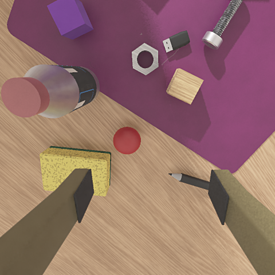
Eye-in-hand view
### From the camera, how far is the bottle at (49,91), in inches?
The bottle at (49,91) lies at roughly 6.2 inches from the camera.

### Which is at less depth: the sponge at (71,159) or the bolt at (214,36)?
For the sponge at (71,159) versus the bolt at (214,36), closer to the camera is the bolt.

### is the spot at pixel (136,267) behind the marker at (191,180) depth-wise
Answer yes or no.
yes

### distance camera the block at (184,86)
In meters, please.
Relative to the camera, the block at (184,86) sits at a depth of 0.221 meters.

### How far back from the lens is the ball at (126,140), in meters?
The ball at (126,140) is at a depth of 0.246 meters.

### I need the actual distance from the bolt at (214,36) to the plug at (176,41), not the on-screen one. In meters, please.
The distance of the bolt at (214,36) from the plug at (176,41) is about 0.044 meters.

